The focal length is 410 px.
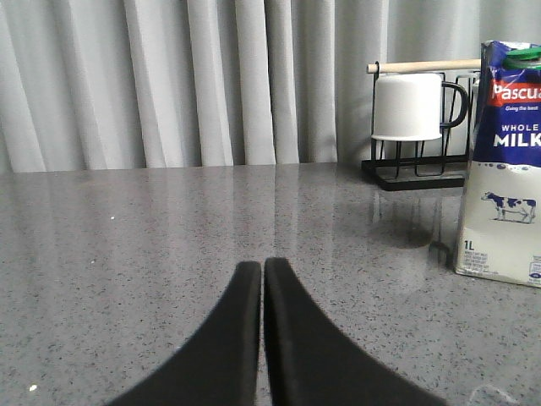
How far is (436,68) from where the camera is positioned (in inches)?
24.47

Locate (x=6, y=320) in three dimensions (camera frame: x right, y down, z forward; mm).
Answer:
(-217, 111, 342)

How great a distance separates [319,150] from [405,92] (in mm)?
254

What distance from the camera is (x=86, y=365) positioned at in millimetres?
286

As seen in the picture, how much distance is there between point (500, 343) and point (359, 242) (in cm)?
17.9

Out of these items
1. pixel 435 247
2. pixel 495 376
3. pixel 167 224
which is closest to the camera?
pixel 495 376

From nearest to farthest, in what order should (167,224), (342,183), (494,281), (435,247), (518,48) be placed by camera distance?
(518,48) < (494,281) < (435,247) < (167,224) < (342,183)

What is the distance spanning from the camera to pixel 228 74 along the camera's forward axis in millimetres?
765

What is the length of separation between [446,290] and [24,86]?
75.7 centimetres

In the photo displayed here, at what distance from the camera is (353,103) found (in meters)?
0.770

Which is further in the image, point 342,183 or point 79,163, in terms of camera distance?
point 79,163

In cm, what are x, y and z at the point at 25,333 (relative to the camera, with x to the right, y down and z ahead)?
(-19.0, 11.6, 32.4)

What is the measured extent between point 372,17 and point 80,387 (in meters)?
0.677

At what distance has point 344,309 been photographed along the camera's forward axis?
13.00 inches

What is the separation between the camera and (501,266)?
1.182 ft

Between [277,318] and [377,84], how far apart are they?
55.4 centimetres

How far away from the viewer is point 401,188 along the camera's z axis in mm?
612

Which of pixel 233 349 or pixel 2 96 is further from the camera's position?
pixel 2 96

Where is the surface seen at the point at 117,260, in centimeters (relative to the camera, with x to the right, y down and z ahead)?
(-15.8, 7.9, 43.2)

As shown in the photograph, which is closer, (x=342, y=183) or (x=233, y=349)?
(x=233, y=349)

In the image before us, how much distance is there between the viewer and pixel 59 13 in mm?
717

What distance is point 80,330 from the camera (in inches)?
12.74

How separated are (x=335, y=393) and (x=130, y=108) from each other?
795 millimetres
